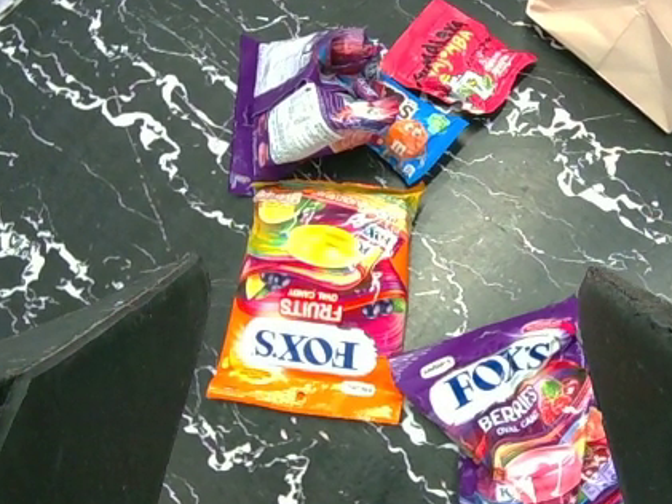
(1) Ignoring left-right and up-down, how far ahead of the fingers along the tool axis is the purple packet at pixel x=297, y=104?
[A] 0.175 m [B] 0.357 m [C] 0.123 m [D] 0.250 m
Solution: [D] 0.250 m
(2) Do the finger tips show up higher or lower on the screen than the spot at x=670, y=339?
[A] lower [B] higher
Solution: [B] higher
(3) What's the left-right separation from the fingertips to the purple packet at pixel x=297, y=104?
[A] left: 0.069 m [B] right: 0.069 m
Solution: [A] left: 0.069 m
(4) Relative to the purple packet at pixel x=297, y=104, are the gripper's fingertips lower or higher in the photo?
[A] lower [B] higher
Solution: [A] lower
